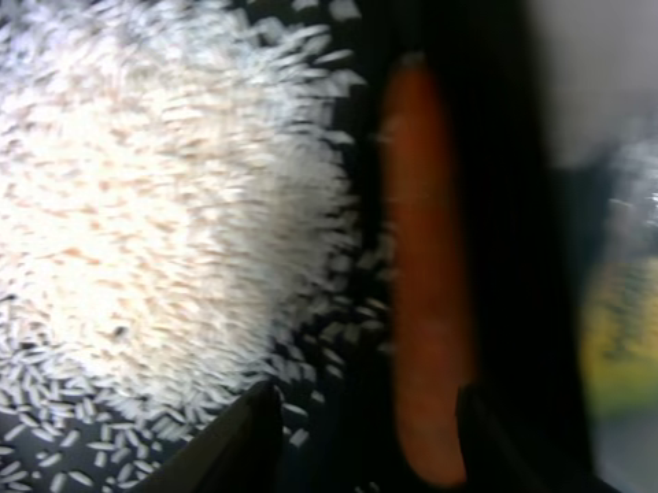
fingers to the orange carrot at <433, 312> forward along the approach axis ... 4.0 cm.
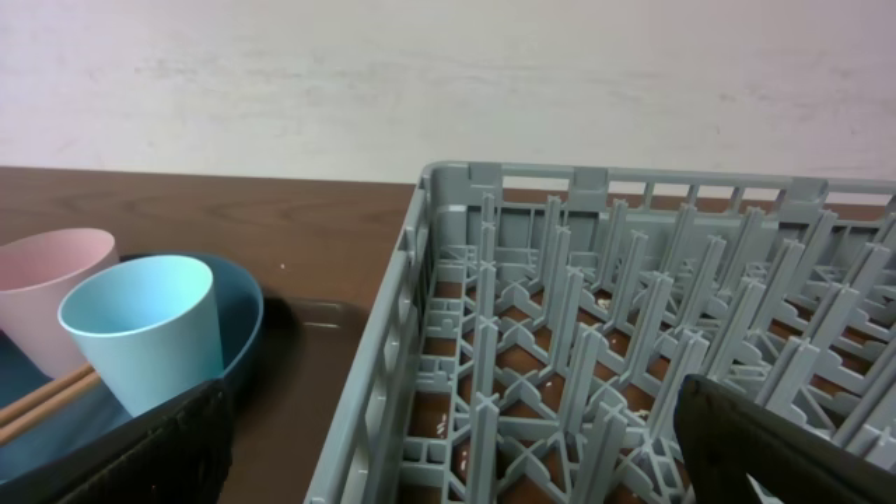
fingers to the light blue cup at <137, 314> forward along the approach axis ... 16.9 cm.
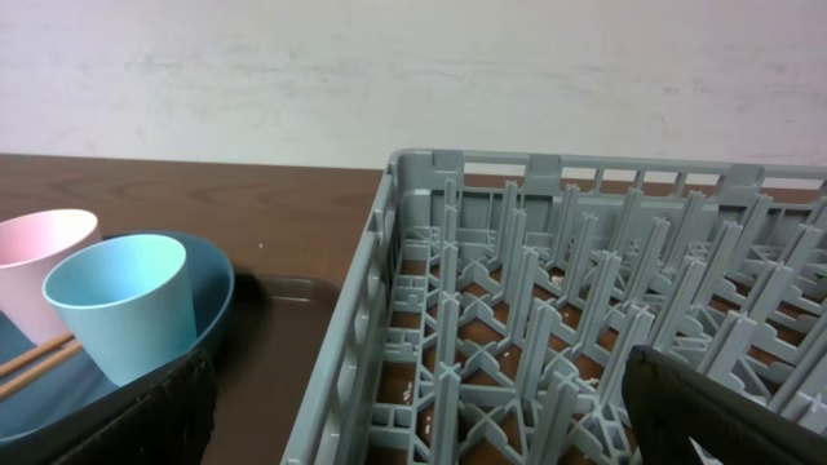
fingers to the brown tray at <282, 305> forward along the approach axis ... 22.9 cm.
